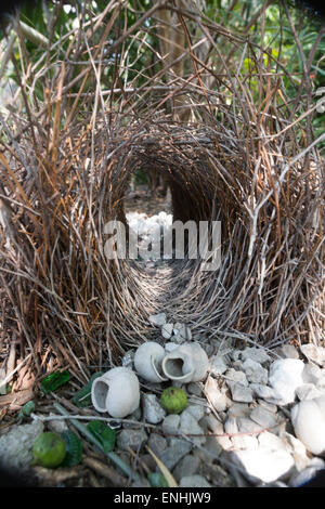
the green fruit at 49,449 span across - 1 inch
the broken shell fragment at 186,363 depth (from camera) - 15 inches
